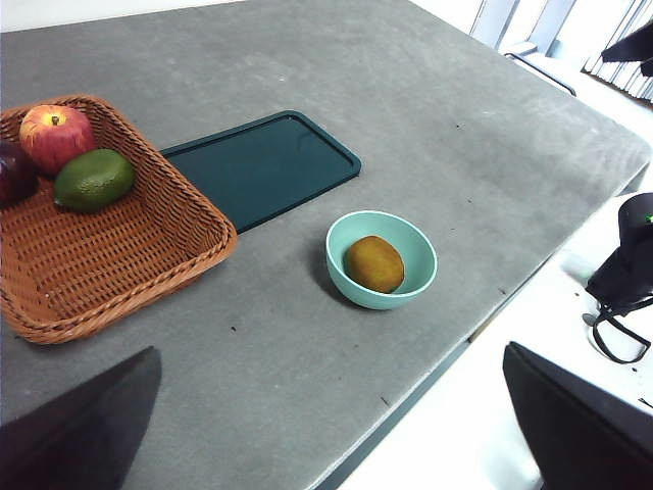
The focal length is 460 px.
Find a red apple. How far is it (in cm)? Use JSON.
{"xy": [56, 136], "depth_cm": 46.5}
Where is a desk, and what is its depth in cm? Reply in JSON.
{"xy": [429, 123], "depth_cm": 78.7}
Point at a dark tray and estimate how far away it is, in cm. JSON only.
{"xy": [260, 164], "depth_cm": 61.5}
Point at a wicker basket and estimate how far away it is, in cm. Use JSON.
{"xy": [123, 265], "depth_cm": 45.5}
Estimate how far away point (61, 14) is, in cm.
73.9
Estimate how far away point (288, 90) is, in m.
0.761
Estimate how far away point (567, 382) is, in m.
0.097
